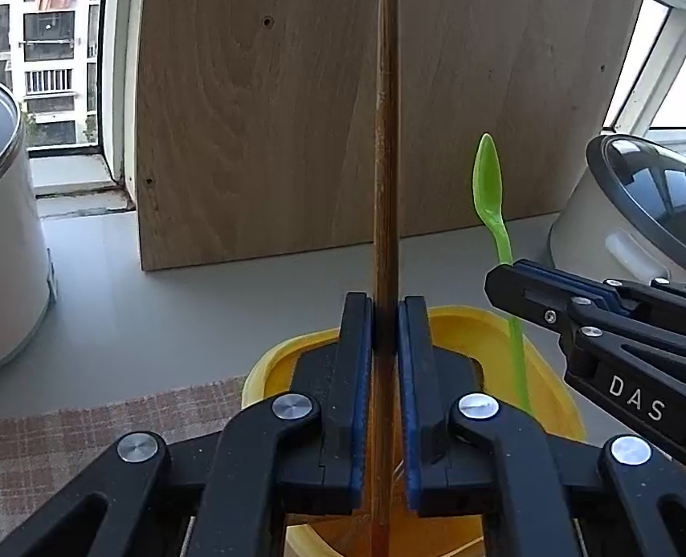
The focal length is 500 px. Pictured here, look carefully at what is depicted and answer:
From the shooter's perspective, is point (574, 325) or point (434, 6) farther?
point (434, 6)

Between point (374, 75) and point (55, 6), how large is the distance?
287 millimetres

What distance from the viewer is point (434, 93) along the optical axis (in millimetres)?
406

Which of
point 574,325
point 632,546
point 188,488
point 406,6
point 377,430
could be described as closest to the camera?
point 632,546

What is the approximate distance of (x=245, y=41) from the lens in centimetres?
30.7

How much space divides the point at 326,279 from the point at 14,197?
26.9cm

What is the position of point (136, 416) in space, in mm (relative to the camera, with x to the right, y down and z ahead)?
(-137, 97, 302)

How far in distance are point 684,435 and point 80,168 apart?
1.606 feet

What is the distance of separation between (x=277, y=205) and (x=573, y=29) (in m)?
0.357

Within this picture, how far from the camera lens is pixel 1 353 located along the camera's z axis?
0.276 m

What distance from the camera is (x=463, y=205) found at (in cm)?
51.8

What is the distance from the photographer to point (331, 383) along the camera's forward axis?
0.092 metres

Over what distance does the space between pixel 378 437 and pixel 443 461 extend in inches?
1.98

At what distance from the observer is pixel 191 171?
1.160ft

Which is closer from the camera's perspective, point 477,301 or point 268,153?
point 268,153

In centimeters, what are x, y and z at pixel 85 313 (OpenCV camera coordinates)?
(-19.8, 3.5, 34.7)

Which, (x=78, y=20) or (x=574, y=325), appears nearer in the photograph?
(x=574, y=325)

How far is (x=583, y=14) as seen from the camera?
421 mm

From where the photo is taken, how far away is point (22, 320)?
0.288 metres

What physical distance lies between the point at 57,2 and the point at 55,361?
11.46 inches

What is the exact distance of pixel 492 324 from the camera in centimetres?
24.7

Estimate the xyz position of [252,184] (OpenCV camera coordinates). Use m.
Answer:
(-0.073, -0.074, 0.385)

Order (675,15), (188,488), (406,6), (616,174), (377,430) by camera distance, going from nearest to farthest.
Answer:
1. (188,488)
2. (377,430)
3. (406,6)
4. (616,174)
5. (675,15)
